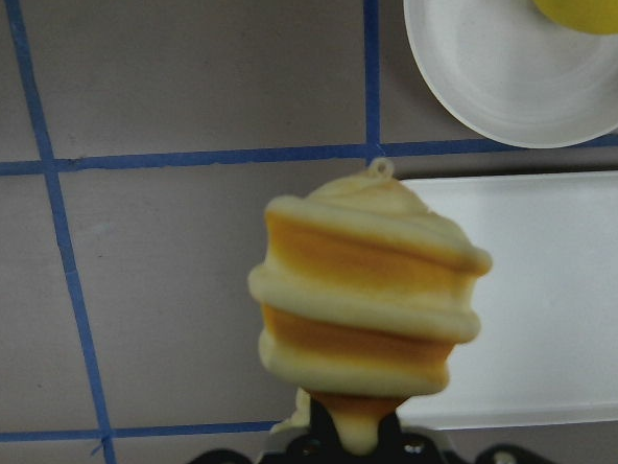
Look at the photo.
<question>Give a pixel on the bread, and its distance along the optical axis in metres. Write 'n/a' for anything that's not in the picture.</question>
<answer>column 367, row 296, 0.116 metres</answer>
